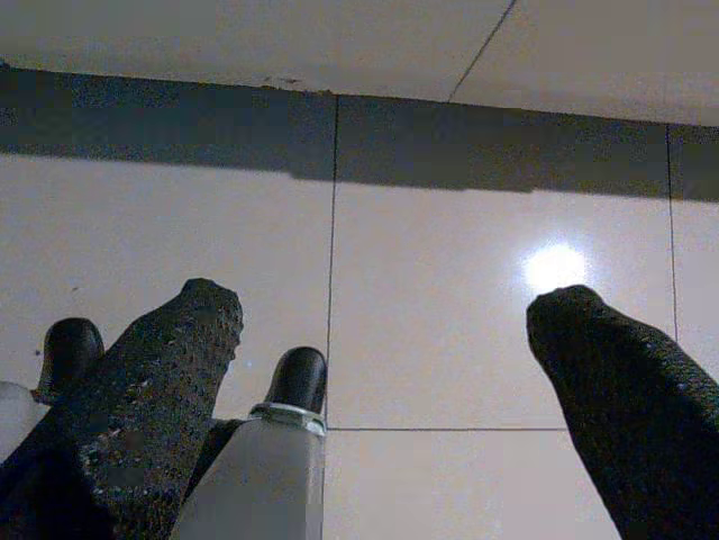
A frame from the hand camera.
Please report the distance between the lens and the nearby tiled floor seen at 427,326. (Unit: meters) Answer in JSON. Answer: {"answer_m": 0.680}
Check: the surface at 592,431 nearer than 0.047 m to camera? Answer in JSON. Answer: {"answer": false}
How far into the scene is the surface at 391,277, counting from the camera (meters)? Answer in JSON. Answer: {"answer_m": 0.681}
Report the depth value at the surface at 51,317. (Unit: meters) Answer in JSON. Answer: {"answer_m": 0.630}
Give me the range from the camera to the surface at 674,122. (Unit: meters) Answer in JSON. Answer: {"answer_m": 0.686}
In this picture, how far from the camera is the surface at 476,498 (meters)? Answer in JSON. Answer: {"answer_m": 0.663}
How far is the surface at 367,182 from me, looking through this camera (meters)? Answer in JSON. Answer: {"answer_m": 0.689}
